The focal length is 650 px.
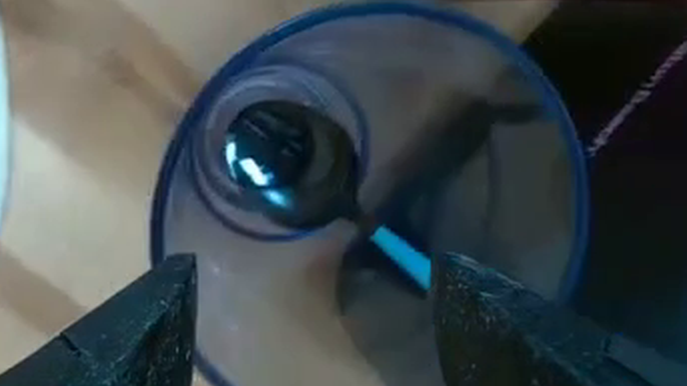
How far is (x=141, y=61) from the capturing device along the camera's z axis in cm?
24.5

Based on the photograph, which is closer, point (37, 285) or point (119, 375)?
point (119, 375)

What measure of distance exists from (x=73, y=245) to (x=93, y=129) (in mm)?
48

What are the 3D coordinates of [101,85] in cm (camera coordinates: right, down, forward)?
(-9.4, -4.2, 24.3)

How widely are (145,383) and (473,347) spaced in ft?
0.15

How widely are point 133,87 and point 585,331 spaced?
0.21m

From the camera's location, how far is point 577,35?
0.25 m

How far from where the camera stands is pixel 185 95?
0.25 meters

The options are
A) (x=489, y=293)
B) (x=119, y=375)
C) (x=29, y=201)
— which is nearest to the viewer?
(x=119, y=375)

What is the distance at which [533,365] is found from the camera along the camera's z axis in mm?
79

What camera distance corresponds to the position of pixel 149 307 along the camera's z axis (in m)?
0.08

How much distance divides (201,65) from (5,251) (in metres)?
0.11

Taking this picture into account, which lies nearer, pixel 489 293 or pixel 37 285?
pixel 489 293

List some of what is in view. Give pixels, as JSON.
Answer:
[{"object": "clear blue-rimmed glass", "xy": [369, 297]}, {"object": "teal-handled spoon", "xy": [311, 181]}]

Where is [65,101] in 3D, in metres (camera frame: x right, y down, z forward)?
(-0.108, -0.036, 0.240)

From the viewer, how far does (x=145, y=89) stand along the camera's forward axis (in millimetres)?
247

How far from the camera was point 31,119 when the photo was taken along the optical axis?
238mm

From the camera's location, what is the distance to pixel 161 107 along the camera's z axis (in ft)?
0.82
